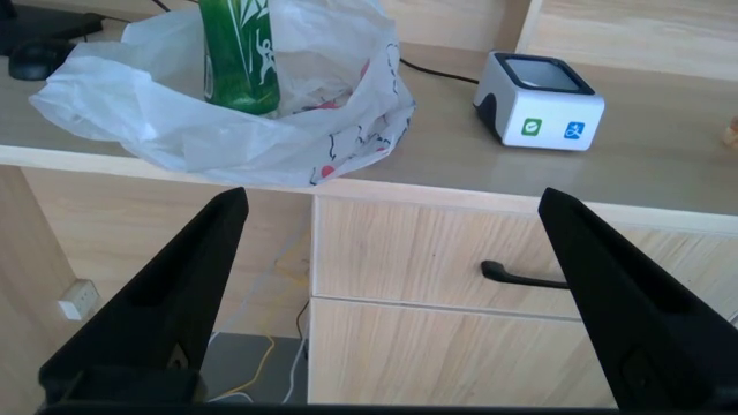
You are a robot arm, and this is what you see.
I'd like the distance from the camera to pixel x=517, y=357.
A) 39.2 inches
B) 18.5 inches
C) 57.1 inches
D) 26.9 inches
B
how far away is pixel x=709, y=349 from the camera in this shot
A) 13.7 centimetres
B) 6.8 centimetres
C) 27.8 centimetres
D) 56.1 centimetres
B
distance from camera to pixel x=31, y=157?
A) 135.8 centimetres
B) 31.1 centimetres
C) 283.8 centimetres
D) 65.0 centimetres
B
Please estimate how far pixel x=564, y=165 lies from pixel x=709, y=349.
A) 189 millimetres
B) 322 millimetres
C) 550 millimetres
B
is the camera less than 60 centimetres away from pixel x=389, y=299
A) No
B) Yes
B
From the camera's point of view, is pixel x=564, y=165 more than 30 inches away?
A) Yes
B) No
B
